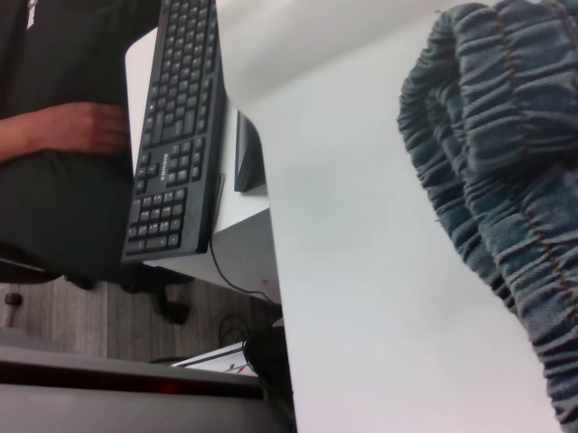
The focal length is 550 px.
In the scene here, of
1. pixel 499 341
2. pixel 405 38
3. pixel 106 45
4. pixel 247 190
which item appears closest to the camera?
pixel 499 341

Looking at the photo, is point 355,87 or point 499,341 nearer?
point 499,341

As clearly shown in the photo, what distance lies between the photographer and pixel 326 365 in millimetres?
285

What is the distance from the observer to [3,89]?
95.9 centimetres

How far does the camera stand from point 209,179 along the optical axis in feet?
2.168

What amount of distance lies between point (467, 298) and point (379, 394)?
63 mm

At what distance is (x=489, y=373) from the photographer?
0.239m

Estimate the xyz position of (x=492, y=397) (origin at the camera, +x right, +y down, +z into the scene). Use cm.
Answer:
(8.4, 7.7, 23.6)

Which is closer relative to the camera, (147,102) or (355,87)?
(355,87)

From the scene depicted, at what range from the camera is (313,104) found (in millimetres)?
339

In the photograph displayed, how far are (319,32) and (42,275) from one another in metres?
0.987

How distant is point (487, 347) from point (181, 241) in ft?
1.525

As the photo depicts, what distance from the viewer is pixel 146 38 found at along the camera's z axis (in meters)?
0.819

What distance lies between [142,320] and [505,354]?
1.491 meters

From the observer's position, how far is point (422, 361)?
25.7 centimetres

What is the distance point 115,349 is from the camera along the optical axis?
163.7 centimetres

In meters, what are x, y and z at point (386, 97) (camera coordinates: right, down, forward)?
(0.051, -0.068, 0.310)

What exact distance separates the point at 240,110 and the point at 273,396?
468mm

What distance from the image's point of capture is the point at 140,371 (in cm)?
55.2

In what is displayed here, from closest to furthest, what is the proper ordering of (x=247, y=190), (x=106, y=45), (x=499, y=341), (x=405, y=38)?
(x=499, y=341), (x=405, y=38), (x=247, y=190), (x=106, y=45)

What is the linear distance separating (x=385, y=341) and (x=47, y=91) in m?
0.843

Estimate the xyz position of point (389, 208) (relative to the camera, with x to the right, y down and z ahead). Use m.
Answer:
(0.050, -0.005, 0.289)

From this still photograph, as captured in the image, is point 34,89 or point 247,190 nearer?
point 247,190
